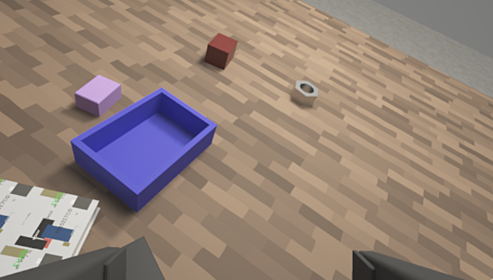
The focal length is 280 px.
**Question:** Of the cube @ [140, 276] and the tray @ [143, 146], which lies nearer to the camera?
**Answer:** Going with the cube.

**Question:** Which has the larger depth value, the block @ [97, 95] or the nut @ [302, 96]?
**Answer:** My answer is the nut.

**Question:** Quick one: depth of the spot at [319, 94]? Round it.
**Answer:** The camera is 50 cm from the spot at [319, 94].

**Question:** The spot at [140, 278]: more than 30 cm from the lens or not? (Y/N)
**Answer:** N

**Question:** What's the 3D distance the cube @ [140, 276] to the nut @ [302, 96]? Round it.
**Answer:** About 34 cm.

